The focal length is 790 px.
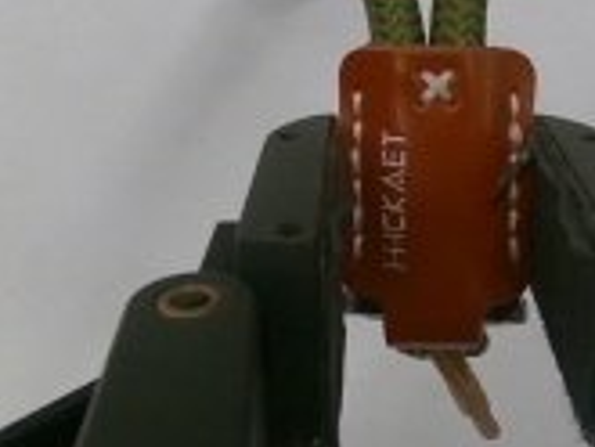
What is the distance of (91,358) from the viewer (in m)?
0.279

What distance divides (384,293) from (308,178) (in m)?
0.021

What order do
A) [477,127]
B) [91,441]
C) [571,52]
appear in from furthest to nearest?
[571,52] > [477,127] > [91,441]

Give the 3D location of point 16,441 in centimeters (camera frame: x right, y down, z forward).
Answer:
(-2.5, 2.0, 7.4)

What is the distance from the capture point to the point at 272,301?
0.081 metres

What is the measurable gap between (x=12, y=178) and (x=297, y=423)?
0.226 m

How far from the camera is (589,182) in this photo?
8.7cm

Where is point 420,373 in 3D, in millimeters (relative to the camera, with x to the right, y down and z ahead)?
(43, 52, 269)

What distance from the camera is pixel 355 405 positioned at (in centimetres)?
27.1

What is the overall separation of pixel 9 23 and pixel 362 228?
0.744ft

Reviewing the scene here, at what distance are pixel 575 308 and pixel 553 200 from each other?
0.014 metres

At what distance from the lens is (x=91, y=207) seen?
11.07 inches

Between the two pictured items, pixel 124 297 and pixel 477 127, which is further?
pixel 124 297

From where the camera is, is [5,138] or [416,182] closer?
[416,182]

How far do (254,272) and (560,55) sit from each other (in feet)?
0.728

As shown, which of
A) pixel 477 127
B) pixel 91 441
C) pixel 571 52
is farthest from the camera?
pixel 571 52

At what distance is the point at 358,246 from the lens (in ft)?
0.335

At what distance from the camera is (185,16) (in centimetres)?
28.1

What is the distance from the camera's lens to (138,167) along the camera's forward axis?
28.0 centimetres

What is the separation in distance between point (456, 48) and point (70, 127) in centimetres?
21.3

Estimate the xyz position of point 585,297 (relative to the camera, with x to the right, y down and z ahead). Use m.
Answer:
(0.031, 0.008, 0.082)

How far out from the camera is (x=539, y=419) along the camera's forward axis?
265mm
